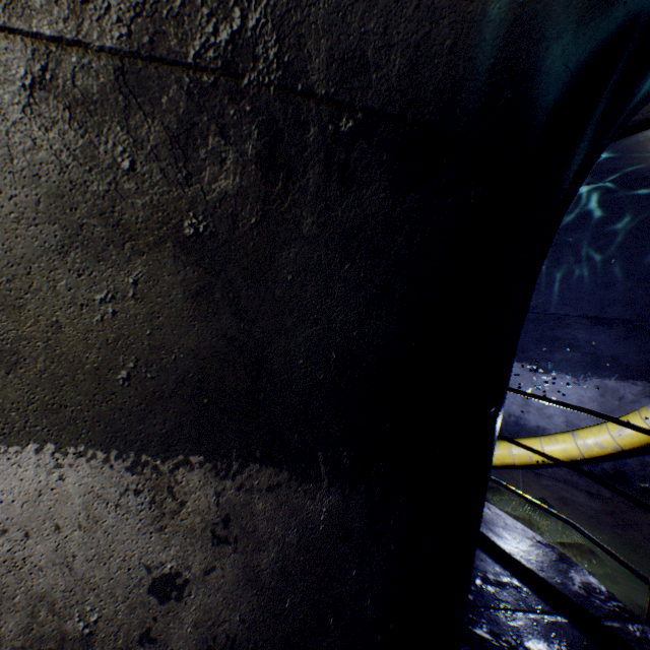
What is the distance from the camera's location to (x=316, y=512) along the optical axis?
0.91 m

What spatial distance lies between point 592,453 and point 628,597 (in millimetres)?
1870

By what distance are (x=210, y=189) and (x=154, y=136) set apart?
16 centimetres

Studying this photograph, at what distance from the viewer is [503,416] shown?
6.11m

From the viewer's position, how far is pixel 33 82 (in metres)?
0.68

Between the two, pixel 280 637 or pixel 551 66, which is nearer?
pixel 551 66

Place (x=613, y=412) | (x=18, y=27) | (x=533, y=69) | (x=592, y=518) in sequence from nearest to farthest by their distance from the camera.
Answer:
(x=18, y=27) < (x=533, y=69) < (x=592, y=518) < (x=613, y=412)

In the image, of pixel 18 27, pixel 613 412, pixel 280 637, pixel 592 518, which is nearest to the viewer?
pixel 18 27

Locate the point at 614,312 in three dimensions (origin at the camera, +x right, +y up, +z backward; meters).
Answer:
(4.49, 0.20, -5.04)

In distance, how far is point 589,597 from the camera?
7.55 ft

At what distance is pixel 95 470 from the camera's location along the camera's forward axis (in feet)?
2.67

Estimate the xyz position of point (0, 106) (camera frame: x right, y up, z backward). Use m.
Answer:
(-0.68, 0.46, -0.68)

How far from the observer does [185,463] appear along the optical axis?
83cm

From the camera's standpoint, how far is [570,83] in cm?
91

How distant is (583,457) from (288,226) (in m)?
6.20

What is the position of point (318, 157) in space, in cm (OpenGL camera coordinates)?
(-2, 39, -77)

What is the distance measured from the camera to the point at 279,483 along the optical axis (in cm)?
88

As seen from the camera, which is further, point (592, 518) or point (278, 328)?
point (592, 518)

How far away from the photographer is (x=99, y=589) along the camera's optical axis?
84 centimetres

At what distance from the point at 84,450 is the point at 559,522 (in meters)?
6.15

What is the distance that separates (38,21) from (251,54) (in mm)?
420

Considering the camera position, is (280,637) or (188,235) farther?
(280,637)

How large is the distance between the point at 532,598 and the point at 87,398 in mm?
2992
